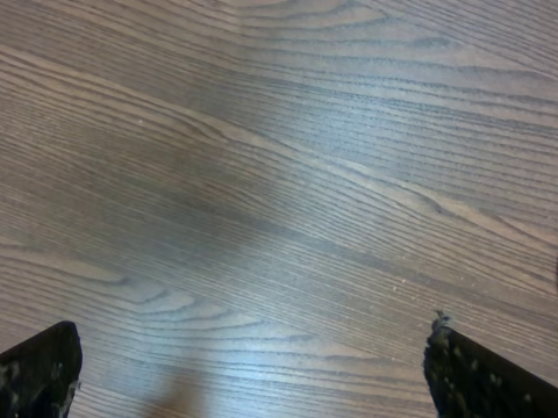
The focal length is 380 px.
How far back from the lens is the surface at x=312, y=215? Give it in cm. 33.7 centimeters
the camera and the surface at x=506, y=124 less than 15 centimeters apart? no
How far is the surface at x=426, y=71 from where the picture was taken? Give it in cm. 31.9 centimeters
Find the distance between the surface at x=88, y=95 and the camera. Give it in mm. 308 millimeters
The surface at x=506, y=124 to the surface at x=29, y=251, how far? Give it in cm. 43.5 centimeters
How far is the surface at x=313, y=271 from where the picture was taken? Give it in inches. 13.7 inches
